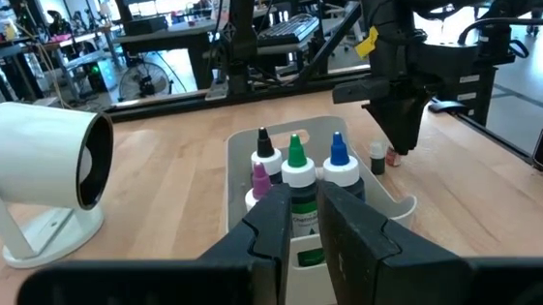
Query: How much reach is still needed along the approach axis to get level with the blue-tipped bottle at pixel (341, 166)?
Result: 12.4cm
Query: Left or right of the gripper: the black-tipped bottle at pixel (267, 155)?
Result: left
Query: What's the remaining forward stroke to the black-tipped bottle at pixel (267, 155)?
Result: 15.0cm
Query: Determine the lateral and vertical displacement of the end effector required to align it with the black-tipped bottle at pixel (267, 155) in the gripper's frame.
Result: left 1.4cm, down 5.2cm
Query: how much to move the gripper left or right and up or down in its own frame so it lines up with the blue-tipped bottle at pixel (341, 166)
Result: right 4.3cm, down 5.0cm
